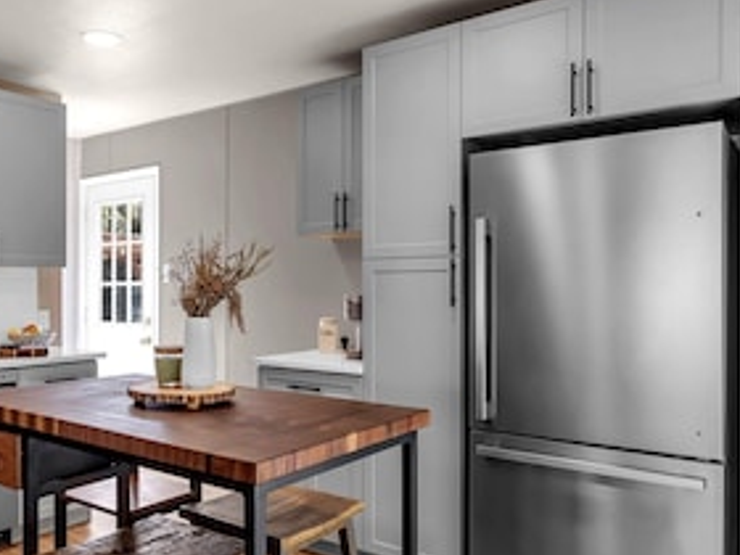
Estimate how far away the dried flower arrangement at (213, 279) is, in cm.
222.3
